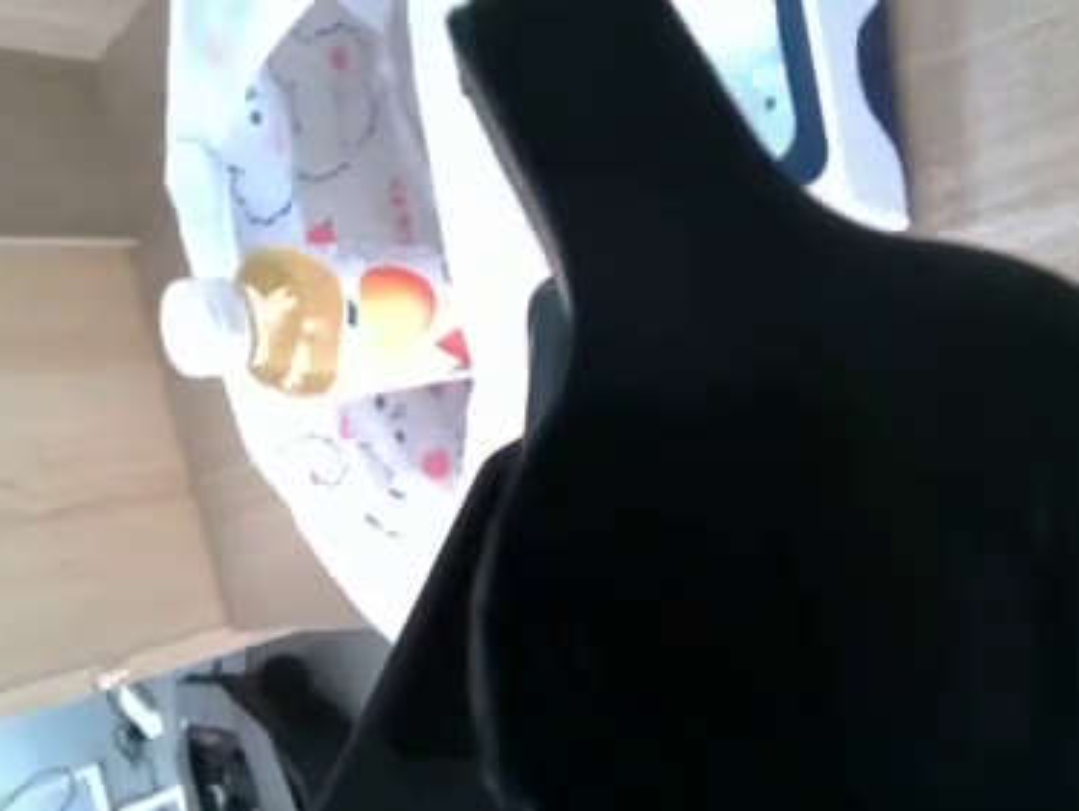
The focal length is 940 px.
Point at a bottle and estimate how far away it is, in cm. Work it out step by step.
Pixel: (336, 333)
Endpoints: (163, 321), (451, 321)
Span in the image = 451 - 163 = 288 px
Real span ≈ 12.0 cm
Depth = focal length · real span / span in the image = 940 · 12.0 / 288 = 39.2 cm
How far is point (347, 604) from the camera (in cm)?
66.9
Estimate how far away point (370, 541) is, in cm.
45.9
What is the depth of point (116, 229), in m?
0.733
